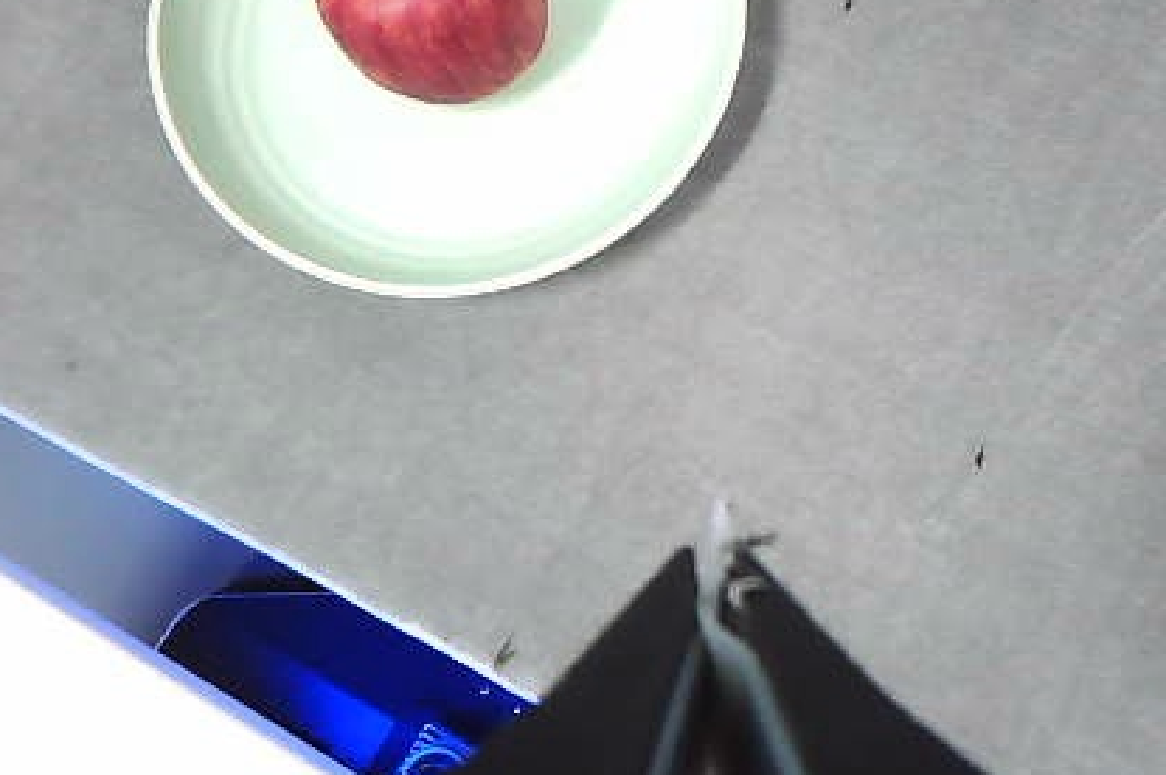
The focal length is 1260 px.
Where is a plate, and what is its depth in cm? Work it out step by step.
Location: (386, 192)
Edges: (150, 23), (743, 23)
Span in pixels = 743 - 150 = 593 px
True span ≈ 19.7 cm
Depth = focal length · true span / span in pixels = 1260 · 19.7 / 593 = 41.9 cm
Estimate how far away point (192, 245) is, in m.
0.431
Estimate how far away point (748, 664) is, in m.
0.102
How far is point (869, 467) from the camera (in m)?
0.406
